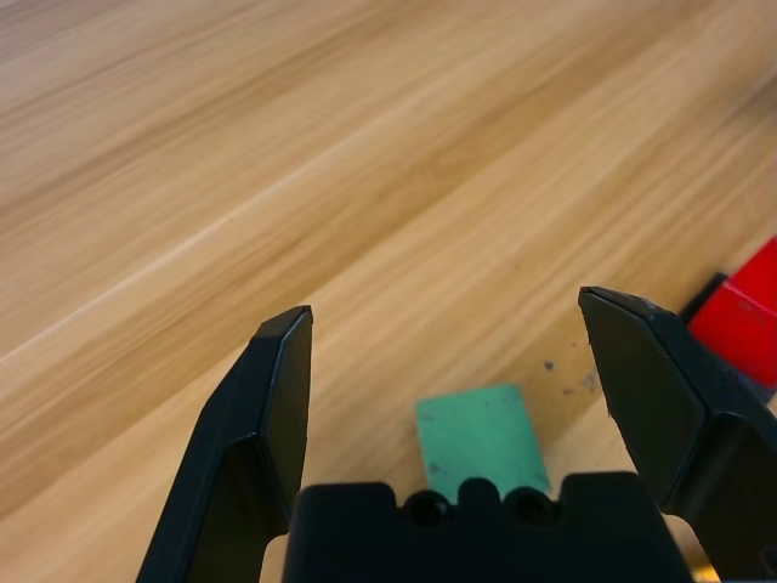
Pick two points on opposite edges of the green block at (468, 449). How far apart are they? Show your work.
True size ≈ 4.0 cm
Endpoints: (423, 458), (536, 436)
Size in pixels = √((536 − 423)² + (458 − 436)²) = 115 px
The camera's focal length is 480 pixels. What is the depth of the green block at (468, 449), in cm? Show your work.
Depth = focal length × true size / size in pixels = 480 × 4.0 / 115 = 16.7 cm
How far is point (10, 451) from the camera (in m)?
0.222
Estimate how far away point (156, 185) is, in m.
0.321
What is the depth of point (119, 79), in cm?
40.3
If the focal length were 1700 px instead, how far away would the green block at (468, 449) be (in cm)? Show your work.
Depth = focal length × true size / size in pixels = 1700 × 4.0 / 115 = 59.1 cm
